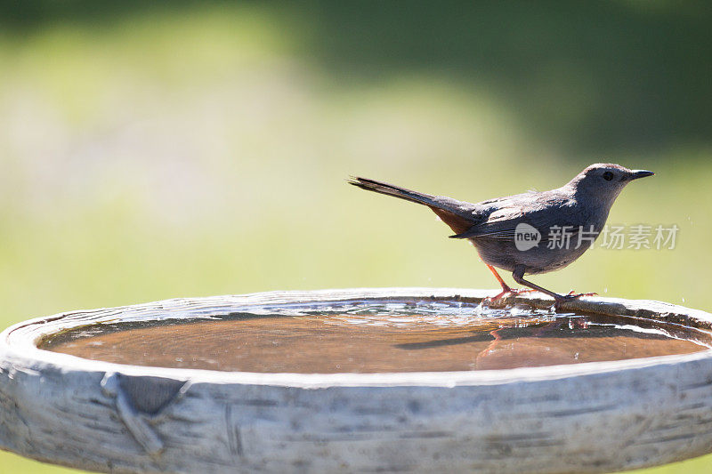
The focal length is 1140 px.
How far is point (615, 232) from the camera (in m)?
0.879
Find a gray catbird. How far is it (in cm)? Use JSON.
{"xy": [528, 222], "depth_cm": 78.4}
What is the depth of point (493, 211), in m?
0.797
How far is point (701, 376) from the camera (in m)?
0.543
